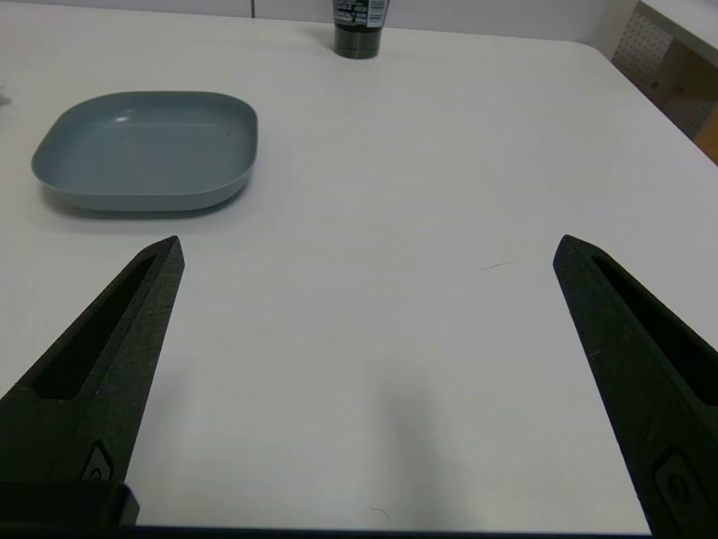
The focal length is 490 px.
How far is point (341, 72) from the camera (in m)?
0.465
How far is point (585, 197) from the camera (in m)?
0.329
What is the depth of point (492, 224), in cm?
30.1
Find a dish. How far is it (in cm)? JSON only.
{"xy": [149, 150], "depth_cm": 33.7}
